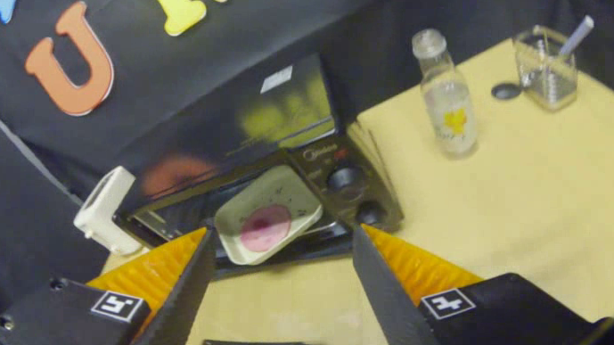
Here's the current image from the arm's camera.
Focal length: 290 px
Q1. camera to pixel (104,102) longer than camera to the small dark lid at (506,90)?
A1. Yep.

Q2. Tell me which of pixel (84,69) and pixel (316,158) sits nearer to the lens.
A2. Pixel (316,158).

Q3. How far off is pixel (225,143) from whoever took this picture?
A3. 312 millimetres.

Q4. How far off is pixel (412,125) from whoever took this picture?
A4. 476 millimetres.

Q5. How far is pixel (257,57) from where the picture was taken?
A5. 582 millimetres.

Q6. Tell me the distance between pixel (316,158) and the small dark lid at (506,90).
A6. 406 millimetres.

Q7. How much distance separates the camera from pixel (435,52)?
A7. 280 millimetres.

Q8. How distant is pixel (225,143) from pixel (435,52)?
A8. 273 millimetres.

